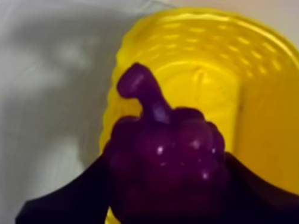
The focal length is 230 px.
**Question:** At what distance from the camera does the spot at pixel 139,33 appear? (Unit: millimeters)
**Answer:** About 188 mm.

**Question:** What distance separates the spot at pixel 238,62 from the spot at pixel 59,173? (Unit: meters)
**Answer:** About 0.270 m.

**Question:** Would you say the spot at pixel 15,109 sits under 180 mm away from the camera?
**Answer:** Nope.

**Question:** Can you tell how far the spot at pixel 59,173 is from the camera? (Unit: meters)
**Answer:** About 0.282 m.

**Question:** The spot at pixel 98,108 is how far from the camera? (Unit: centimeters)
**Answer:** About 29.0 cm.

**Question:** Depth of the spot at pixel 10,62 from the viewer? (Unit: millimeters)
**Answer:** About 291 mm.

